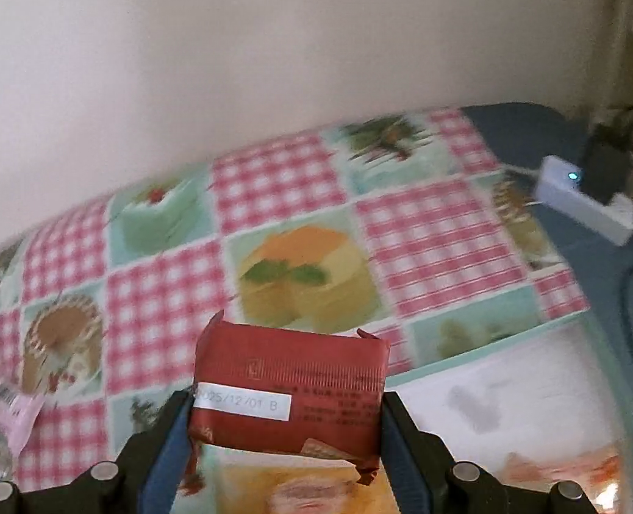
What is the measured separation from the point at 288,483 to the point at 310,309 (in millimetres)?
133

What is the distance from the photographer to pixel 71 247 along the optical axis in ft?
1.094

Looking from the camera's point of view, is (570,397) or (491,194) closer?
(570,397)

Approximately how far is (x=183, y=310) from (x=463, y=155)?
1.002 ft

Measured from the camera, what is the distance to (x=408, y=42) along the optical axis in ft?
1.139

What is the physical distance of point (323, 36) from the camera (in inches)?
12.88

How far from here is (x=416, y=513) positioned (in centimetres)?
6.8

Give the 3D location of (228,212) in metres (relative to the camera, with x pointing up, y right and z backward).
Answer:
(0.041, -0.079, -0.336)

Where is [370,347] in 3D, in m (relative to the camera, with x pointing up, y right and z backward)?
(-0.027, 0.017, -0.112)

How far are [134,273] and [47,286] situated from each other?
11.2cm

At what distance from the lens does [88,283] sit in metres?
0.314

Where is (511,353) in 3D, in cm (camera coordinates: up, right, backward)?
(-6.5, 14.3, -23.9)

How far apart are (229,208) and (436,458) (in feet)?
0.973

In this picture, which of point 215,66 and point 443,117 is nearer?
point 215,66

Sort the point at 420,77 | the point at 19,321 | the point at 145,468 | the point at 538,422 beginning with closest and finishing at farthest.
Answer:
1. the point at 145,468
2. the point at 538,422
3. the point at 19,321
4. the point at 420,77

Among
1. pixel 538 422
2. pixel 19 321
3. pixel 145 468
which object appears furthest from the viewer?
pixel 19 321

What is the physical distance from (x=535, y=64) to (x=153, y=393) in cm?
56.2

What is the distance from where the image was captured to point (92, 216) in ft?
1.146

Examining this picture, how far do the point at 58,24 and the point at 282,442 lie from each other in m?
0.383

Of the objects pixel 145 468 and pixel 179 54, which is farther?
pixel 179 54

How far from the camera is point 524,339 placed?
236mm

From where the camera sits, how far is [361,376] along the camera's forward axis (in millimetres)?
108

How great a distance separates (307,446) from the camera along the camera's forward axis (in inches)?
3.85
